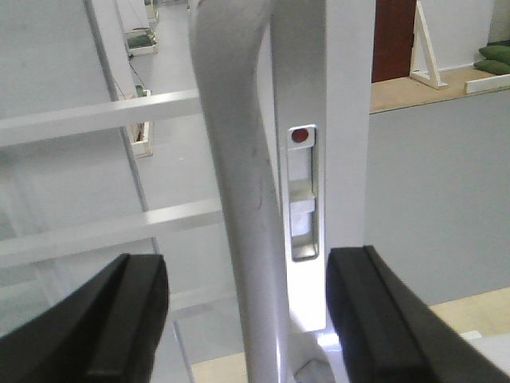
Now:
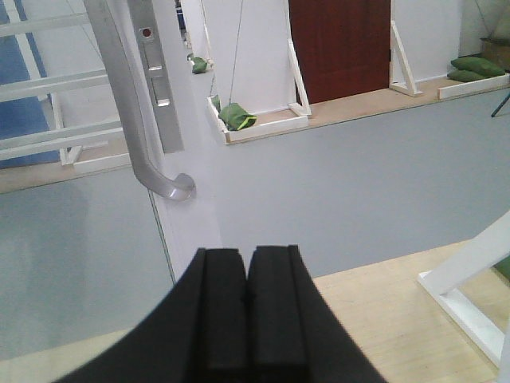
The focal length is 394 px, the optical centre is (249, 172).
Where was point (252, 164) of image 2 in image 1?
hidden
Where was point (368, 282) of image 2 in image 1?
hidden
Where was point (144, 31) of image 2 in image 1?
moved
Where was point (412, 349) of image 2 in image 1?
out of view
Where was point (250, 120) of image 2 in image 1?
hidden
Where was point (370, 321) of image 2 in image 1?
out of view
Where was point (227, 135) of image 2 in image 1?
hidden
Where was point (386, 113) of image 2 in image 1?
[407, 108]
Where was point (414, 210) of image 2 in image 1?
[443, 237]
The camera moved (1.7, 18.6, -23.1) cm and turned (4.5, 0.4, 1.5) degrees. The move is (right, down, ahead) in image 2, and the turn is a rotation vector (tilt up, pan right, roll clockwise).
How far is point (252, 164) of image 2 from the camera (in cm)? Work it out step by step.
In image 1: hidden, so can't triangulate
Depth by eye ≈ 244.1 cm
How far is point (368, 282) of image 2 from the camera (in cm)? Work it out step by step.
In image 1: hidden, so can't triangulate
Depth by eye ≈ 130.7 cm
